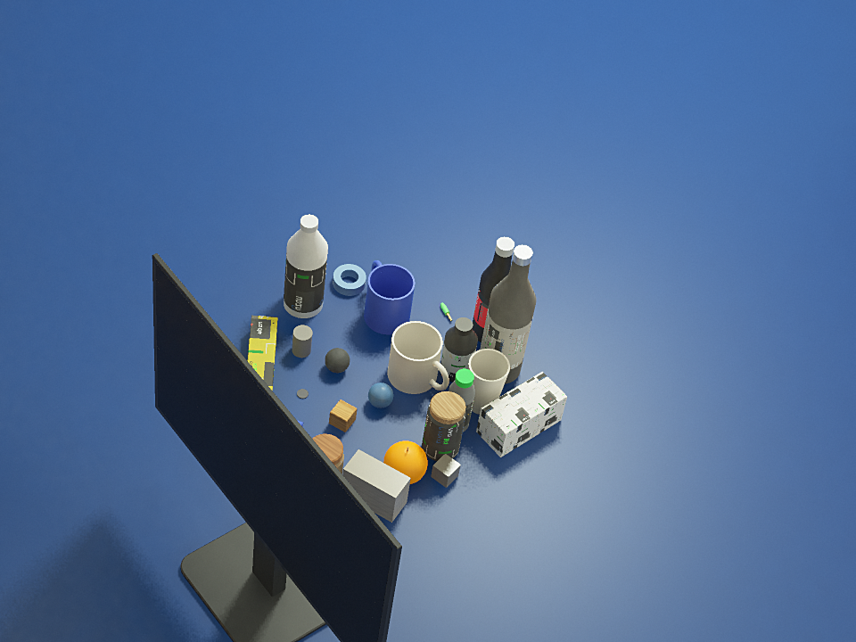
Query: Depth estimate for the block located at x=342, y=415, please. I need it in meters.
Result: 3.09m
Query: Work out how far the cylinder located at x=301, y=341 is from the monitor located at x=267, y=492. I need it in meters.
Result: 0.54m
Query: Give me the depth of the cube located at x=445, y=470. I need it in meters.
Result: 3.04m
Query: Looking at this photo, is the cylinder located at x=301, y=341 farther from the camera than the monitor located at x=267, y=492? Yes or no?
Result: yes
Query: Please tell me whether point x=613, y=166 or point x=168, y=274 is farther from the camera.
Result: point x=613, y=166
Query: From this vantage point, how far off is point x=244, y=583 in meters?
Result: 2.89m
